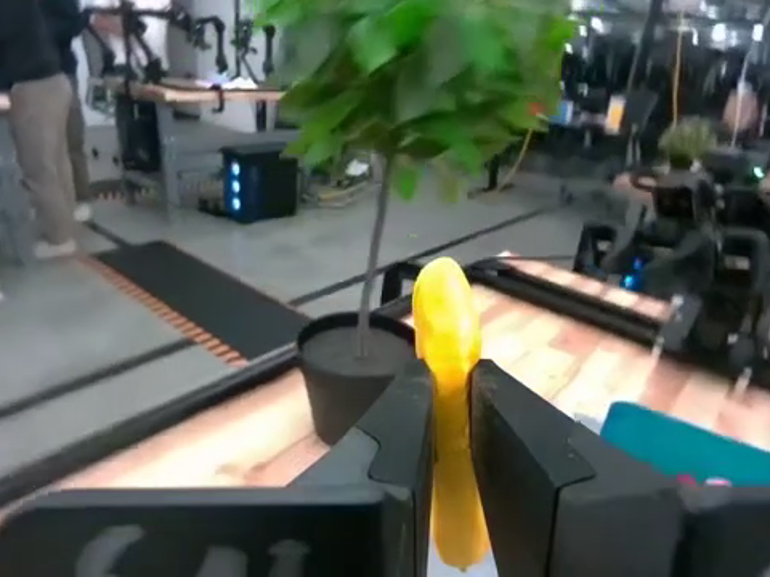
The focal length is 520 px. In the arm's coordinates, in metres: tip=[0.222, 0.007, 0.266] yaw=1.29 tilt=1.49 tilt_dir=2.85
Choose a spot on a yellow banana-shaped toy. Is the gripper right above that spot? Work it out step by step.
Yellow banana-shaped toy: pixel (446, 387)
Where the gripper would land: (448, 384)
Offset right in the picture ≈ -0.001 m
Offset up in the picture ≈ -0.009 m
Picture right, in the arm's axes = (cos(yaw), sin(yaw)) = (cos(1.29), sin(1.29)) = (0.277, 0.961)
Picture up, in the arm's axes = (-sin(yaw), cos(yaw)) = (-0.961, 0.277)
Move = offset right × picture right + offset up × picture up = -0.001 × (0.277, 0.961) + (-0.009) × (-0.961, 0.277) = (0.008, -0.003) m
Goal = tip + move = (0.222, 0.007) + (0.008, -0.003) = (0.230, 0.004) m
Distance to move = √(0.008² + (-0.003)²) = 0.009 m
Lined up (within 0.02 m)? 0.009 < 0.02, so yes
